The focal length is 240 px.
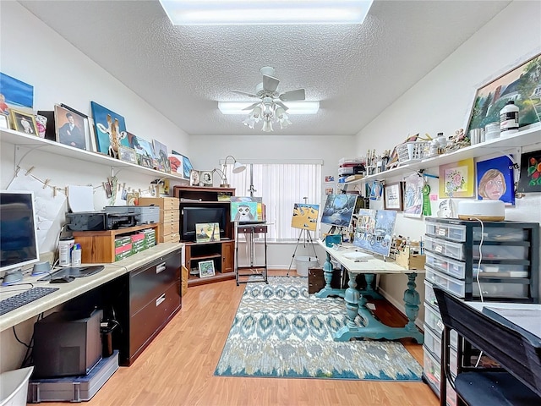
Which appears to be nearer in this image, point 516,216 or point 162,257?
point 516,216

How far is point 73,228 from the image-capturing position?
1993 mm

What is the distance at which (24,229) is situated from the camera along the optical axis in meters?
1.48

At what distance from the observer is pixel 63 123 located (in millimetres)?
1844

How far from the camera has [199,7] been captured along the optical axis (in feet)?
5.11

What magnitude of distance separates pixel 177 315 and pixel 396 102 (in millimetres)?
3704

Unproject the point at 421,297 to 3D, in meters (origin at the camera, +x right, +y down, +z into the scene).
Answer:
(1.62, 1.01, 2.57)

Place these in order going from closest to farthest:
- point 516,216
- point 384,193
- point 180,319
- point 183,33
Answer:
point 516,216, point 183,33, point 180,319, point 384,193

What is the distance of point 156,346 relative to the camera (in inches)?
87.6

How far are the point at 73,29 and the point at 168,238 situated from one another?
89.4 inches

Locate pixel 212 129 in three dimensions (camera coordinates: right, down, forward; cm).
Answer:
(-104, -131, 429)

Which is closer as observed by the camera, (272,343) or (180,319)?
(272,343)

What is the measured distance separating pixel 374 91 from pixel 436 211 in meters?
1.50

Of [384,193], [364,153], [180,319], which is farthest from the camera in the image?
[364,153]

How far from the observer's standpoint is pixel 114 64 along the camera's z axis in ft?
7.52

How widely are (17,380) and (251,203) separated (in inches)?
124

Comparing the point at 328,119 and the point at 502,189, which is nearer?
the point at 502,189

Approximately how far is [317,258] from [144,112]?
145 inches

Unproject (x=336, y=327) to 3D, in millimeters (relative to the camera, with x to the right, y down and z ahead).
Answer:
(707, 1328, 2549)

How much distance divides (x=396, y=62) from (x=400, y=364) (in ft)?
8.62

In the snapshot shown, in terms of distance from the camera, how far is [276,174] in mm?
4672

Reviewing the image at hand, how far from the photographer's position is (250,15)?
5.32 feet

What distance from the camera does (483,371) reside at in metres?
1.20
